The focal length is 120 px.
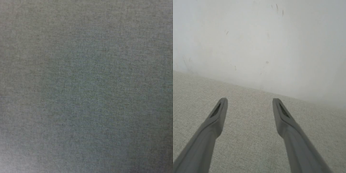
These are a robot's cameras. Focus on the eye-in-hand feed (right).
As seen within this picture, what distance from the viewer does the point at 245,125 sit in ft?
0.69

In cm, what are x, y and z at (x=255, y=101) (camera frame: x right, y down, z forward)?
(-1.1, 3.5, 28.0)

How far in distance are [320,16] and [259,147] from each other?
1.105 feet

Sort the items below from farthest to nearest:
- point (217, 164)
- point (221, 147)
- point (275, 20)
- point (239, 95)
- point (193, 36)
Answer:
point (193, 36) → point (275, 20) → point (239, 95) → point (221, 147) → point (217, 164)

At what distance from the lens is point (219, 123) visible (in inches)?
3.28

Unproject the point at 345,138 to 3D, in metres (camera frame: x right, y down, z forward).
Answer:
(0.153, 0.093, 0.219)

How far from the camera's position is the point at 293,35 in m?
0.35

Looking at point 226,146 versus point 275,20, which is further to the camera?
point 275,20

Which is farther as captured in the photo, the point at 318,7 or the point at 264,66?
the point at 264,66

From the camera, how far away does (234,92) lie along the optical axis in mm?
306

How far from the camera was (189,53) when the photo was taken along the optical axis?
0.50 m

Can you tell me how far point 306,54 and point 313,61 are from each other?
3.1 centimetres

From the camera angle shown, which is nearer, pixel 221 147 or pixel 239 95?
pixel 221 147

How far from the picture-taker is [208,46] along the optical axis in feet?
1.48

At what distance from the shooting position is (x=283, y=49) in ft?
1.24

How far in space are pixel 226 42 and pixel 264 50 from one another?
0.14 m

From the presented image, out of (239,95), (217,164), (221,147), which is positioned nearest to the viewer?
(217,164)

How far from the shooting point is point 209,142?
0.07 meters

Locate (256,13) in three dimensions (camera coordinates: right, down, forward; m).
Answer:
(-0.008, -0.215, 0.345)

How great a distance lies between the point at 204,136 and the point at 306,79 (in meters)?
0.39

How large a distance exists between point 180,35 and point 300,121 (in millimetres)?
545

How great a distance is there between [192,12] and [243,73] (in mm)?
282

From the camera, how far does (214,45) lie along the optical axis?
0.44 meters
